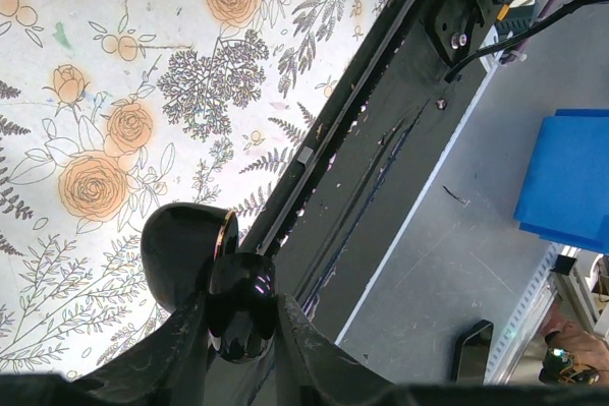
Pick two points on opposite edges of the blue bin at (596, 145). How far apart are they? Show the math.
Real size: about 15.4 cm
Edge pixels: (586, 249), (604, 110)
Size in pixels = sqrt((604 - 586)^2 + (249 - 110)^2) = 140 px
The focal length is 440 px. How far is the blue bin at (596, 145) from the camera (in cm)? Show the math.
Depth = focal length * real size / size in pixels = 440 * 15.4 / 140 = 48.4 cm
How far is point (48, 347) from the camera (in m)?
0.266
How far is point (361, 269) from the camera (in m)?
0.408
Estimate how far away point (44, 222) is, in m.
0.245
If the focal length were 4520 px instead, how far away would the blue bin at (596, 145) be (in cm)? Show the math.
Depth = focal length * real size / size in pixels = 4520 * 15.4 / 140 = 497.2 cm
